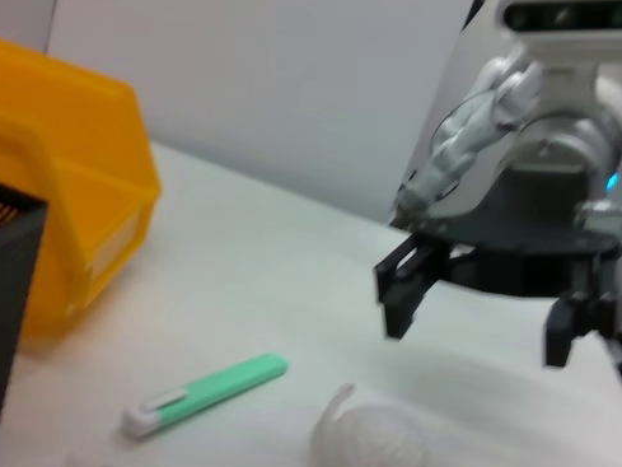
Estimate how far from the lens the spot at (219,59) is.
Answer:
31.8 in
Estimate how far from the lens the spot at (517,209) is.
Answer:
15.9 in
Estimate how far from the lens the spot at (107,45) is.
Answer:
32.2 in
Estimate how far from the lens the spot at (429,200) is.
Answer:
80.4 in
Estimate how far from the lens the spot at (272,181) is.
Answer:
33.2 in
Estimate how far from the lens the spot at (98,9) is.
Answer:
31.7 in
